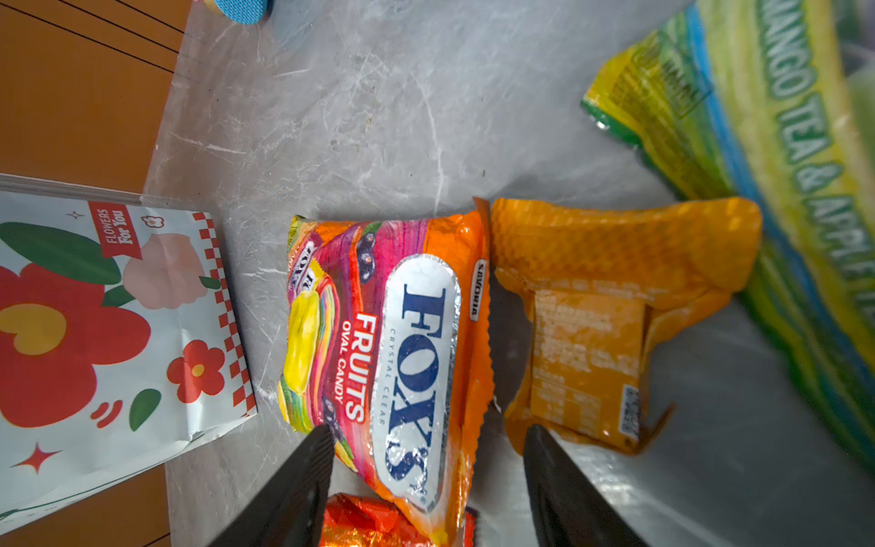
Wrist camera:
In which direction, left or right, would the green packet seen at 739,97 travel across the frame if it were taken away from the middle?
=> Right.
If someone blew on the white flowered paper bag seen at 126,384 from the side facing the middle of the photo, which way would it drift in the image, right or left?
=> Left.
